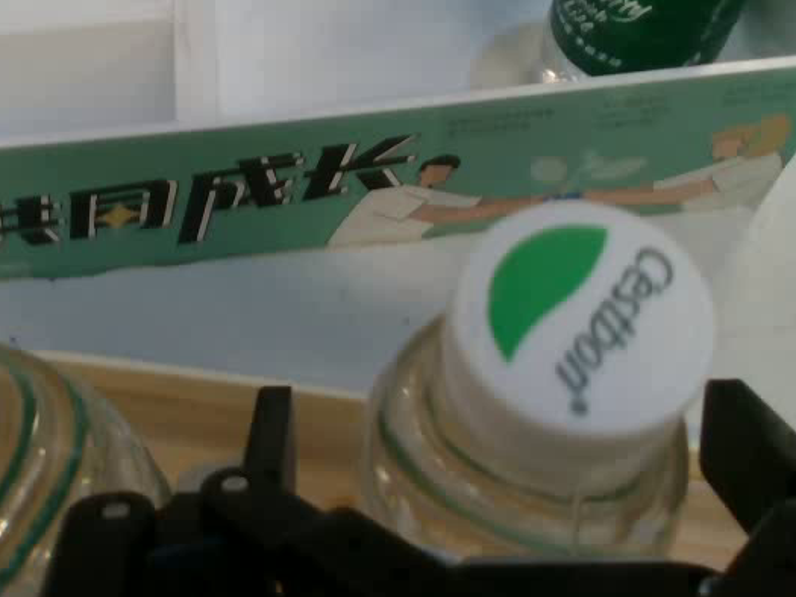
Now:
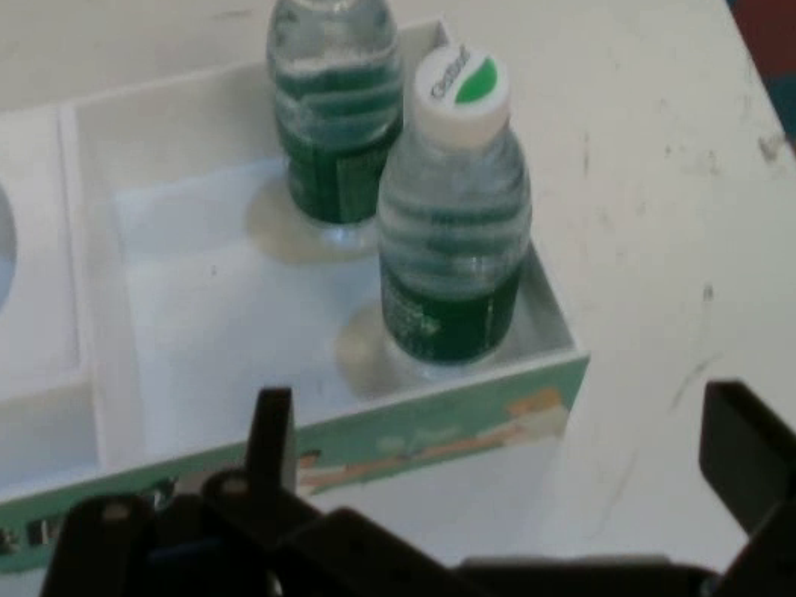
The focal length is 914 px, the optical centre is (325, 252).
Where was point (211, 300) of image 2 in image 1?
[317, 3]
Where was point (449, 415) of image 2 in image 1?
[639, 135]
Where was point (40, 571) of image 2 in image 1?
[77, 280]
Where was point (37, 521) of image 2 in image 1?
[84, 195]
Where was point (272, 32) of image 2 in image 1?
out of view
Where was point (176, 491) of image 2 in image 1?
[265, 184]
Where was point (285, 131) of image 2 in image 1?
out of view
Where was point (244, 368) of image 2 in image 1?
[352, 85]
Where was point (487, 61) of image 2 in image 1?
out of view
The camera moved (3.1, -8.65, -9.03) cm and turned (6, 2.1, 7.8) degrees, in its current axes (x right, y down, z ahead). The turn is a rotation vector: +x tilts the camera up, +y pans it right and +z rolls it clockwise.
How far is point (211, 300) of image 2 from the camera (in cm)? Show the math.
Match in image 1: (317, 3)
Lens distortion: small
With the camera's turn undone = (317, 3) rotated by (-6, -2.1, -7.8) degrees = (257, 108)
Parallax in y = 108 - 300 = -192 px
Pixels from centre = 108 - 252 = -144 px
Depth = (focal length * move down - pixels from centre * move ahead) / parallax = (914 * (-8.65) - (-144) * (-9.03)) / (-192) = (-7906.1 - 1300.32) / (-192) = -9206.42 / (-192) = 48.0 cm
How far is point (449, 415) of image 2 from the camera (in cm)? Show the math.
Match in image 1: (639, 135)
Lens distortion: small
With the camera's turn undone = (639, 135) rotated by (-6, -2.1, -7.8) degrees = (587, 194)
Parallax in y = 194 - 415 = -221 px
Pixels from centre = 194 - 252 = -58 px
Depth = (focal length * move down - pixels from centre * move ahead) / parallax = (914 * (-8.65) - (-58) * (-9.03)) / (-221) = (-7906.1 - 523.74) / (-221) = -8429.84 / (-221) = 38.1 cm
